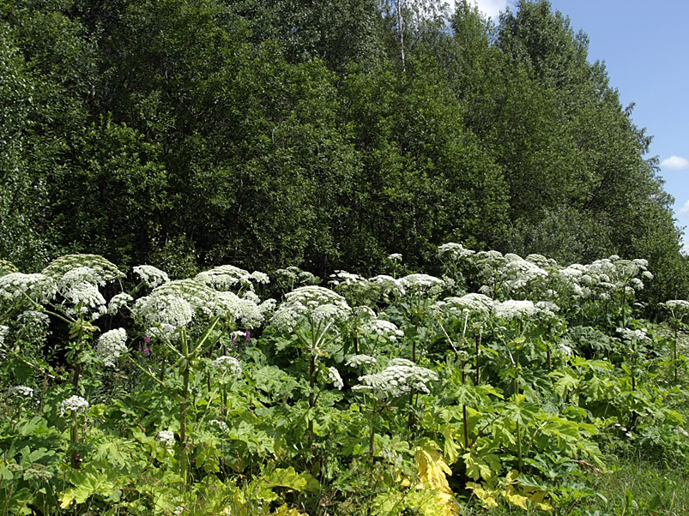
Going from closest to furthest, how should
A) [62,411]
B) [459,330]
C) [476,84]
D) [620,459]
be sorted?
[62,411]
[620,459]
[459,330]
[476,84]

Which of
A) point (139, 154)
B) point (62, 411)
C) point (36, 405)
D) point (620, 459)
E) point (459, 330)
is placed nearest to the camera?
point (62, 411)

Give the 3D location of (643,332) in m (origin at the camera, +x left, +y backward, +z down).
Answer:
(-3.19, -6.38, 0.80)

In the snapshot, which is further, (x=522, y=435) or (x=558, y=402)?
(x=558, y=402)

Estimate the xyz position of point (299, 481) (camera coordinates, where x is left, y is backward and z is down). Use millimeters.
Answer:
(249, -3063, 1207)

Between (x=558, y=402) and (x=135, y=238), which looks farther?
(x=135, y=238)

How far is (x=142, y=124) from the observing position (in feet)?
37.5

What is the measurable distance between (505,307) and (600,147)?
21.3m

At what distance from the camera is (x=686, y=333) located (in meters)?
10.5

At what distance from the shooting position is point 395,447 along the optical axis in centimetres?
317

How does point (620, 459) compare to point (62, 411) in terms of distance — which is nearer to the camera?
point (62, 411)

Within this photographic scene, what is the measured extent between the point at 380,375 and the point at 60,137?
10.3 metres

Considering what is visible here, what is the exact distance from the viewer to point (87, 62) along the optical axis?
1195 cm

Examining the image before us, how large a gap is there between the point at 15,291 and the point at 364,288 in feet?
9.90

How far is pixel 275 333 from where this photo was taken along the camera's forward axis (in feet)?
15.7

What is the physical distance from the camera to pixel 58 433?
2.89 metres

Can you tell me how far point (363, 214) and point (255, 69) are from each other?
4.54 meters

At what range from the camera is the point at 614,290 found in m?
7.94

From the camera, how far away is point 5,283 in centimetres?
324

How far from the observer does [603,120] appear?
81.5 feet

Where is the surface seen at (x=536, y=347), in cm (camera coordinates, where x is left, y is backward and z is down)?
(-164, -503, 77)

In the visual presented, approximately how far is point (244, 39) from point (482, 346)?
12911mm

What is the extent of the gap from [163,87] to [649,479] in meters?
11.1
